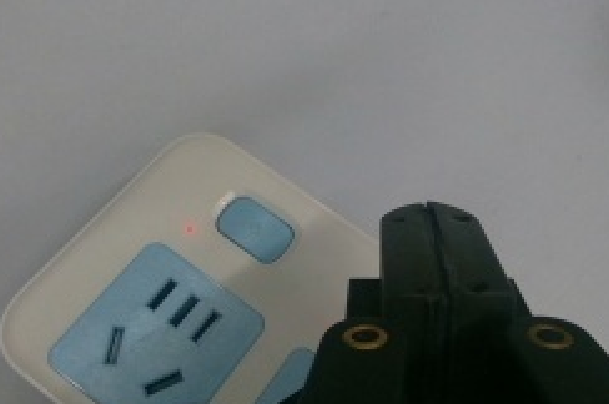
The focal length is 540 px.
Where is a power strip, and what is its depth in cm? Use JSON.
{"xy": [178, 310], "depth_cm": 12.0}
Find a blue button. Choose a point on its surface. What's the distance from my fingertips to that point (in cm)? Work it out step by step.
Where the fingertips would meet: at (420, 250), depth ≈ 11.4 cm
Blue button: at (258, 233), depth ≈ 13.0 cm
Forward = object depth - fingertip depth = 13.0 - 11.4 = 1.6 cm
Right of the fingertips ≈ -3.8 cm
Down from the fingertips ≈ -0.3 cm
Straight-line distance = √(forward² + right² + down²) = √(1.6² + (-3.8)² + (-0.3)²) = 4.1 cm
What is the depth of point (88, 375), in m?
0.112
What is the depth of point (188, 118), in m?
0.172
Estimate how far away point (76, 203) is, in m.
0.157
